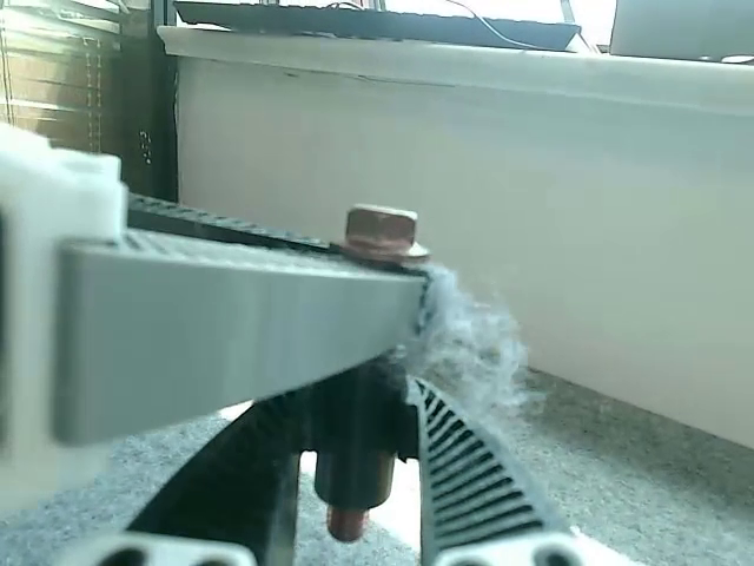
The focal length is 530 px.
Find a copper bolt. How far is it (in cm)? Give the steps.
Location: (381, 232)
Edges: (346, 229), (415, 239)
Apparent size = sqrt((415 - 346)**2 + (239 - 229)**2) = 70 px
True size ~ 1.5 cm
Distance from the camera = focal length * true size / apparent size = 530 * 1.5 / 70 = 11.4 cm
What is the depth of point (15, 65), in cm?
58.6
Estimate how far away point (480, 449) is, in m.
0.096
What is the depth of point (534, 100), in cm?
44.8
